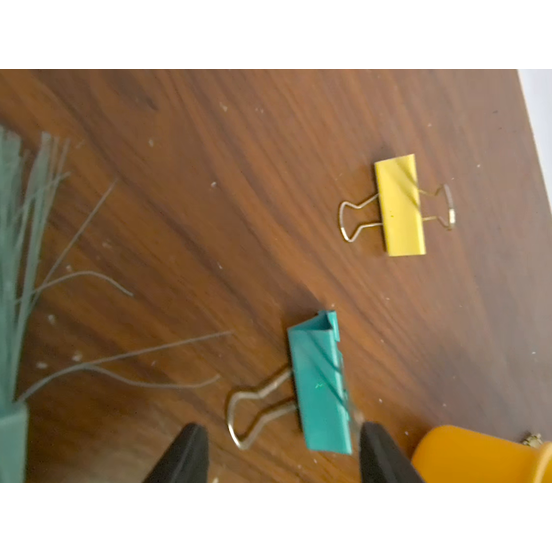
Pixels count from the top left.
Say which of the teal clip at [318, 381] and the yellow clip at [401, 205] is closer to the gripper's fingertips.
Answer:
the teal clip
